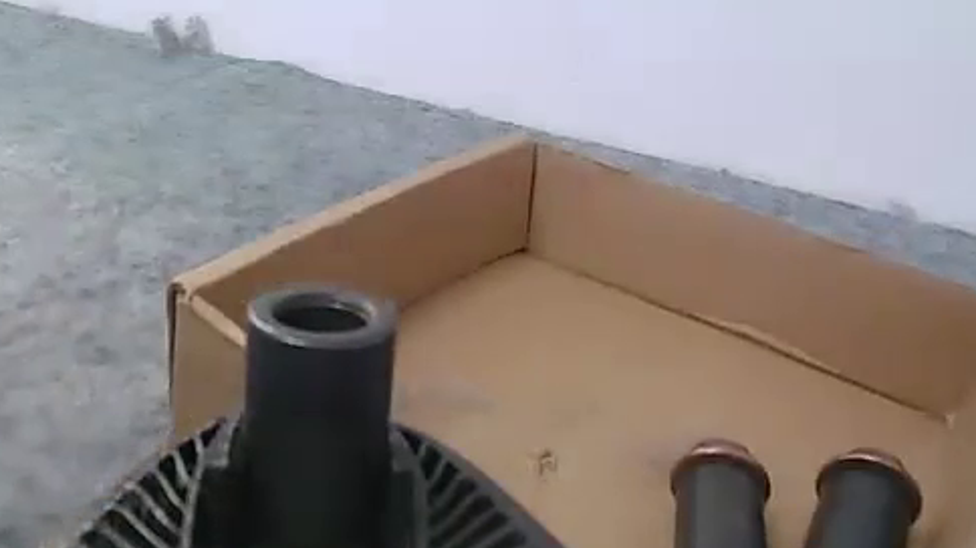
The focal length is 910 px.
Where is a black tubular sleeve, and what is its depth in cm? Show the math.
Pixel: (319, 385)
Endpoints: (241, 437), (390, 443)
Apparent span = √((390 − 241)² + (443 − 437)²) = 149 px
True span ≈ 1.8 cm
Depth = focal length × true span ÷ apparent span = 910 × 1.8 ÷ 149 = 11.0 cm
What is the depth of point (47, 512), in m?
0.194
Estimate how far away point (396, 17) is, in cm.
45.0
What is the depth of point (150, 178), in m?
0.352
